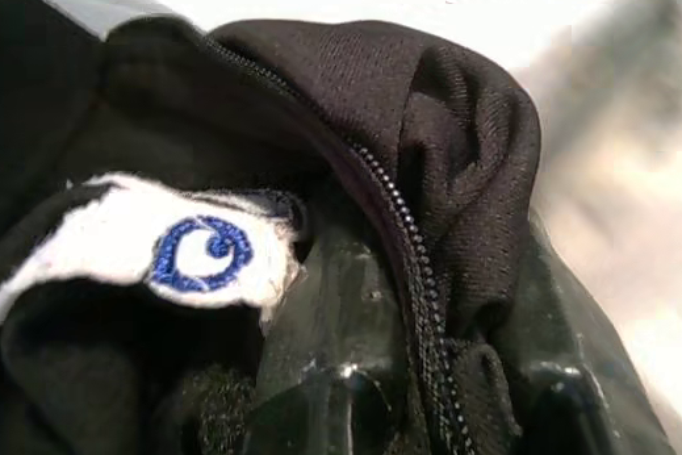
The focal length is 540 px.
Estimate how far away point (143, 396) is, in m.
0.079
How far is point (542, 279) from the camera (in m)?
0.064
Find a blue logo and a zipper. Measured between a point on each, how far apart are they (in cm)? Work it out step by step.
Blue logo: pixel (227, 239), depth ≈ 8.0 cm
Zipper: pixel (450, 430), depth ≈ 5.7 cm
Offset across the image ≈ 3.4 cm
Depth offset = 8.0 − 5.7 = 2.3 cm
Straight-line distance = √(offset across the image² + depth offset²) = √(3.4² + 2.3²) = 4.1 cm
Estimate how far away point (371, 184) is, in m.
0.068
